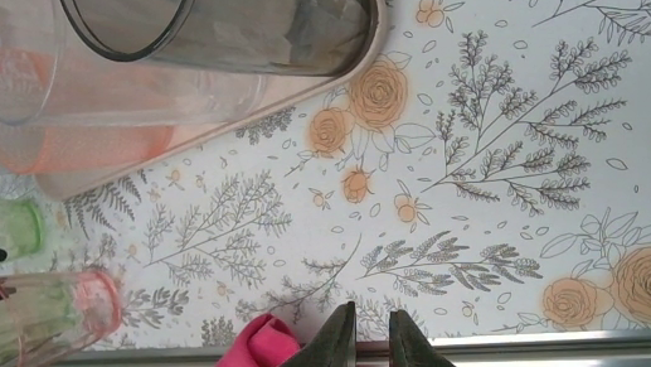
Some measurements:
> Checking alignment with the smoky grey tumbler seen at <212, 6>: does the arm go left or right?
My answer: left.
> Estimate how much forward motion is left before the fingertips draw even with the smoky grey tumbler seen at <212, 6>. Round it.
10cm forward.
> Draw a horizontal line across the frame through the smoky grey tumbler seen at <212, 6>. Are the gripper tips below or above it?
In the frame, the gripper tips are below the smoky grey tumbler seen at <212, 6>.
